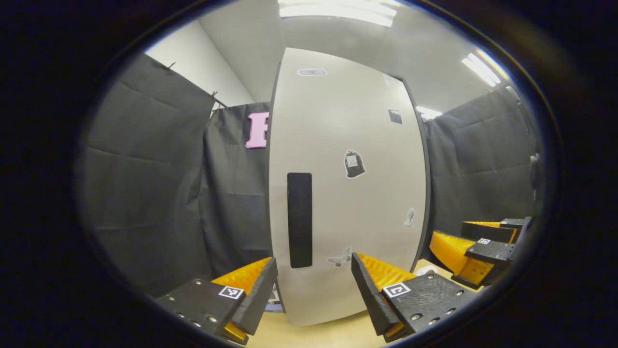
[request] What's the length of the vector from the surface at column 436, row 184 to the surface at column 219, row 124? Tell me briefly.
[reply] The distance is about 182.4 centimetres.
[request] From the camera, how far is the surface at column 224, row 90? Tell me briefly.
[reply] I'd say 156.3 centimetres.
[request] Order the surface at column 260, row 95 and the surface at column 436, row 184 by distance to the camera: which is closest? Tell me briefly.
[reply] the surface at column 436, row 184
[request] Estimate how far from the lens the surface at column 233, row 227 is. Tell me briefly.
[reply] 84.9 centimetres, roughly.
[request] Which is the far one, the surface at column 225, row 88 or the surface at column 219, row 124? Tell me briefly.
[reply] The surface at column 225, row 88 is more distant.
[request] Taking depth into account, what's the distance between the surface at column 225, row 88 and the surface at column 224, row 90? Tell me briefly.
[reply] 5.5 centimetres or so.
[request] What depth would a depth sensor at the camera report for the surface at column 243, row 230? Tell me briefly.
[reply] Roughly 85.6 centimetres.
